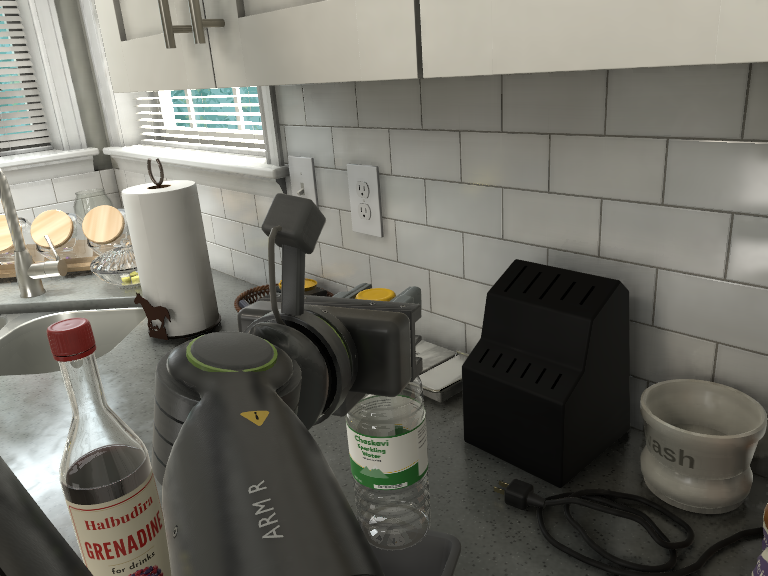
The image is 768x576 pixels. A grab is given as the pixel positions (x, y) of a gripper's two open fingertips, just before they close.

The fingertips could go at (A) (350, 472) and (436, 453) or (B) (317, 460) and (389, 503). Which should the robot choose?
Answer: A

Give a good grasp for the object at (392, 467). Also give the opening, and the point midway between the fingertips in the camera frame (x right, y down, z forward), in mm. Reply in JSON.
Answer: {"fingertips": [[340, 465], [437, 459]], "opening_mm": 77, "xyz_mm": [4, 139, 496]}

